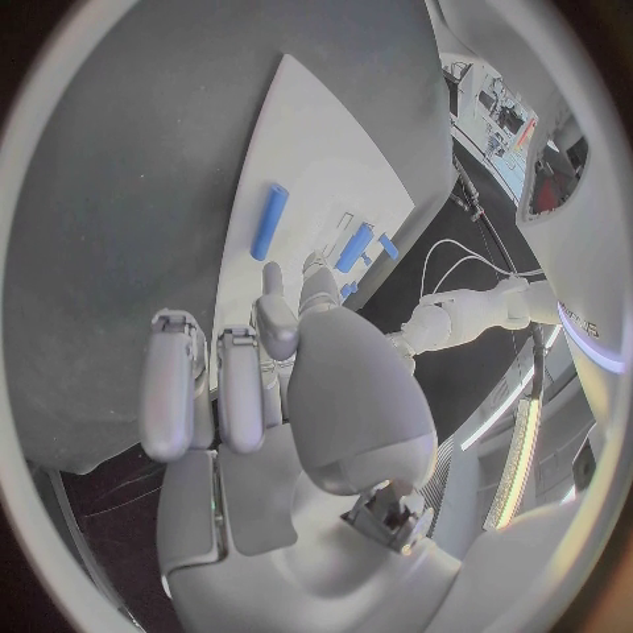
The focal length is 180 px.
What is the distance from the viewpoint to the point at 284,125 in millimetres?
87

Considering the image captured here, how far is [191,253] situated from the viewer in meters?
0.111

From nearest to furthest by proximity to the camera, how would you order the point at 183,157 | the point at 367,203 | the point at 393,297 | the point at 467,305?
1. the point at 183,157
2. the point at 367,203
3. the point at 467,305
4. the point at 393,297

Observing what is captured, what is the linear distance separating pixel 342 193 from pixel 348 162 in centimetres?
2.8

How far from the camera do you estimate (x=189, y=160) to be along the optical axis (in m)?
0.069

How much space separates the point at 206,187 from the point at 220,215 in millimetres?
22

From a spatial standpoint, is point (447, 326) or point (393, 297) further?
point (393, 297)

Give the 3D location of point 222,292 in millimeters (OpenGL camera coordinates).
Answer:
(-84, 18, -159)

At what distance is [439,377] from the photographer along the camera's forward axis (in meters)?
0.870

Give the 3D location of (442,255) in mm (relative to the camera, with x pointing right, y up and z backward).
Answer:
(553, 203, -604)

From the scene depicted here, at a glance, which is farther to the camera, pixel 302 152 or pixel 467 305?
pixel 467 305

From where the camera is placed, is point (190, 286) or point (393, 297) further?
point (393, 297)

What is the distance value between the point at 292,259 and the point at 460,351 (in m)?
1.086

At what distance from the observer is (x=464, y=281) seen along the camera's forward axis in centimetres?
56.1

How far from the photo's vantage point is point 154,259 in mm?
90

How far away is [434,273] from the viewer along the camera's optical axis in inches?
25.03

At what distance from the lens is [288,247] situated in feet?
0.581

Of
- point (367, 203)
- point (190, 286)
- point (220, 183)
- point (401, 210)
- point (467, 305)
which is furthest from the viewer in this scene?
point (467, 305)

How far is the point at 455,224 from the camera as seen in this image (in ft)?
1.821

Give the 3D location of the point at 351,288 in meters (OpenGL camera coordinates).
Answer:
(0.092, 0.049, -0.386)

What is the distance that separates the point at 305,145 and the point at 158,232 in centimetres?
11.0

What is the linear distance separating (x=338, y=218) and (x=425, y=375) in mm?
1054

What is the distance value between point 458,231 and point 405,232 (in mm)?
387
